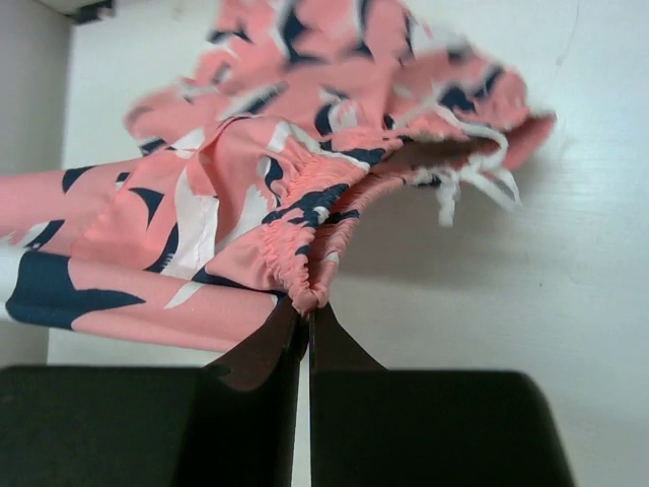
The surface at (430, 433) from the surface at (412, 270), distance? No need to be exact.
40 centimetres
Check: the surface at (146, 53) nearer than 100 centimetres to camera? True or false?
true
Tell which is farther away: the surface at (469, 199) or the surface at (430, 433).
the surface at (469, 199)
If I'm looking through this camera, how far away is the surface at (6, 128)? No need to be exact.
68 centimetres
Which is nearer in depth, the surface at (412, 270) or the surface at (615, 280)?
the surface at (615, 280)
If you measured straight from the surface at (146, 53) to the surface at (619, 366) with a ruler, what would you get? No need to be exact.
72 centimetres
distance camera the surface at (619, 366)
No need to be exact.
34 centimetres
